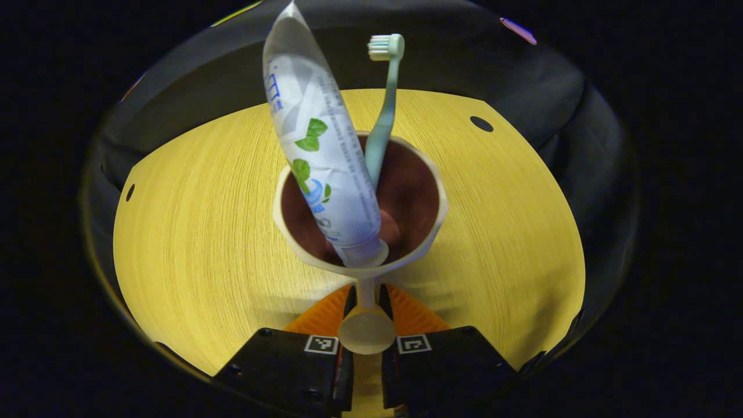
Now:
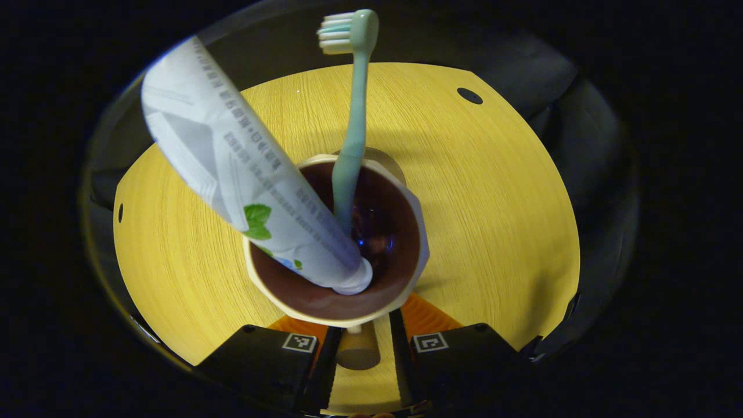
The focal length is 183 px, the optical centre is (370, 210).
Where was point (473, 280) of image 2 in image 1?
[483, 293]
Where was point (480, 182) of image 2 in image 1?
[490, 200]
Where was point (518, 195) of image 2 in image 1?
[525, 214]
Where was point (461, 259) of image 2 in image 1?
[471, 271]
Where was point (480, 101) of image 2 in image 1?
[491, 129]
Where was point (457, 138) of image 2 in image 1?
[468, 160]
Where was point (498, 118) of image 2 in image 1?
[507, 145]
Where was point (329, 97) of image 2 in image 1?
[355, 117]
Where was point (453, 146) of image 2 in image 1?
[465, 167]
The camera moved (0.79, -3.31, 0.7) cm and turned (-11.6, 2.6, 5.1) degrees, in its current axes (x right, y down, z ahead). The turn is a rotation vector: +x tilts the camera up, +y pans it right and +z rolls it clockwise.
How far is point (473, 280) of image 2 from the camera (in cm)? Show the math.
Match in image 1: (483, 293)
Lens distortion: too large to triangulate
Depth by eye: about 18.5 cm
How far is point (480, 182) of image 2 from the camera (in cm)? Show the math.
Match in image 1: (490, 200)
Lens distortion: too large to triangulate
Depth by eye: about 21.7 cm
